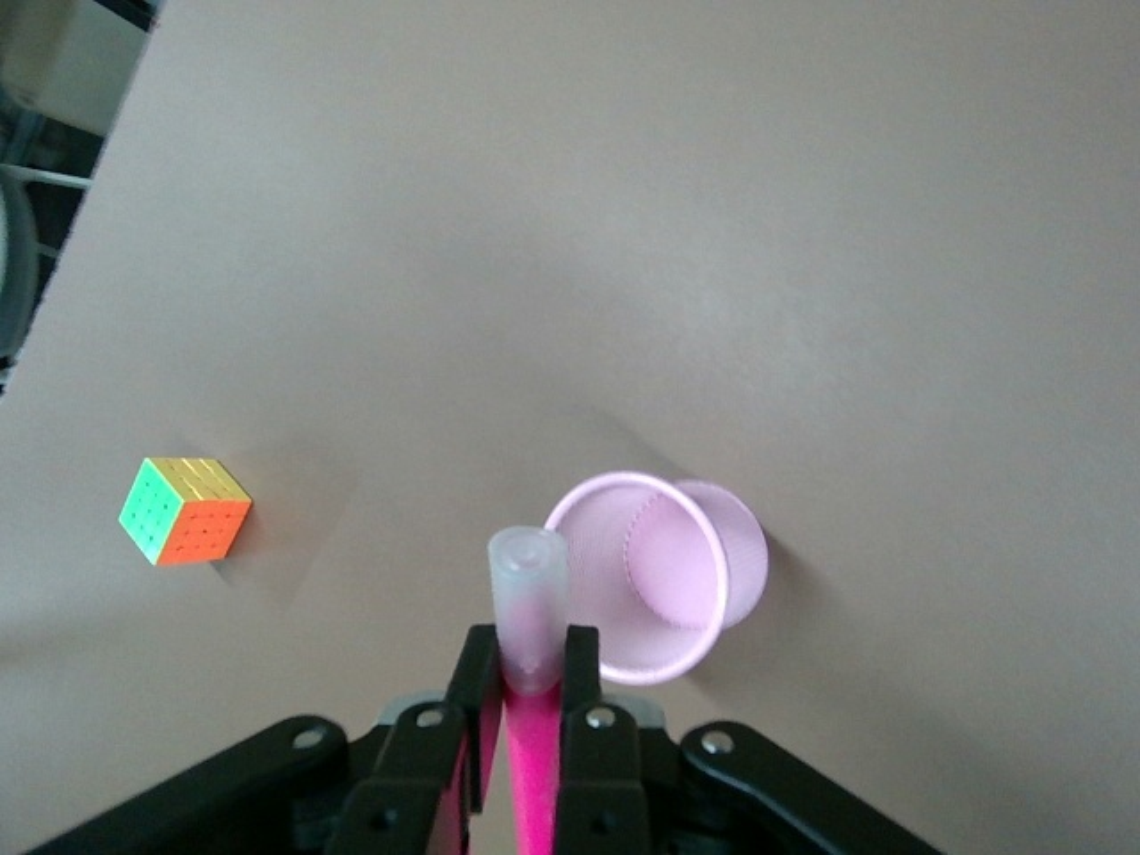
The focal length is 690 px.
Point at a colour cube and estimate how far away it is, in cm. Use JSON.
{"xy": [184, 512], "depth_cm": 50.0}
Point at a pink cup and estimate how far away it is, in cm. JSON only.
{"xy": [667, 556], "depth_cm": 37.9}
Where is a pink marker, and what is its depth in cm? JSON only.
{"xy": [528, 556], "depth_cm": 14.8}
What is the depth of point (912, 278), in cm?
33.3
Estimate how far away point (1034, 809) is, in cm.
30.0
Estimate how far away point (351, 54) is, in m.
0.52
